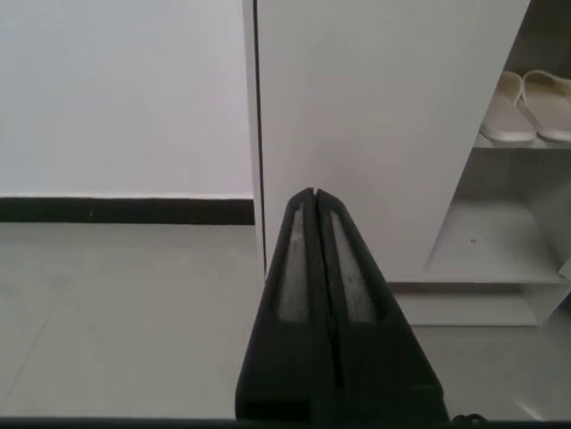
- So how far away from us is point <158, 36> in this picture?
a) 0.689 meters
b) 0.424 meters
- a
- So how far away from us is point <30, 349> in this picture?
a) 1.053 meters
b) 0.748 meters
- b
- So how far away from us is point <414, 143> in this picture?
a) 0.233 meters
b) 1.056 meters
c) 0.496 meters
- c
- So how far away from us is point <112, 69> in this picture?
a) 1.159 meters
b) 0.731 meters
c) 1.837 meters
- b
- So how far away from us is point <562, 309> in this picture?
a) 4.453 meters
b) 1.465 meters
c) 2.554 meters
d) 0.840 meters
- d
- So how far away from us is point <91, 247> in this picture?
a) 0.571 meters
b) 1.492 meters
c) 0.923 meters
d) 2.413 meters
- c
